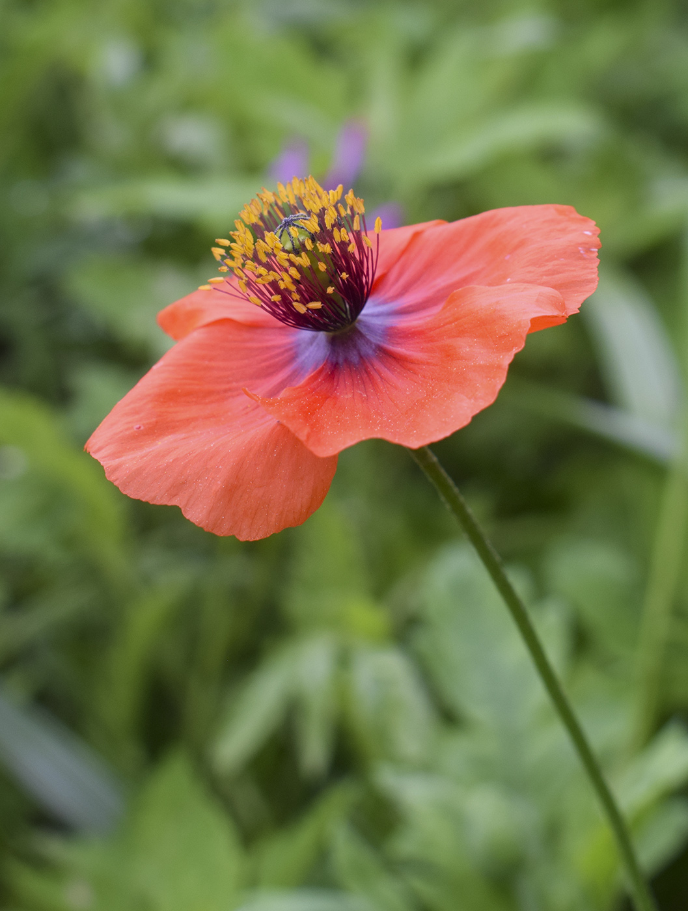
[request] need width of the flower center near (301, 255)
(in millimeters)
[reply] 21
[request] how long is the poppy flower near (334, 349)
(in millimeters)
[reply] 67
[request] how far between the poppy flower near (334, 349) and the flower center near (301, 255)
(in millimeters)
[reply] 14
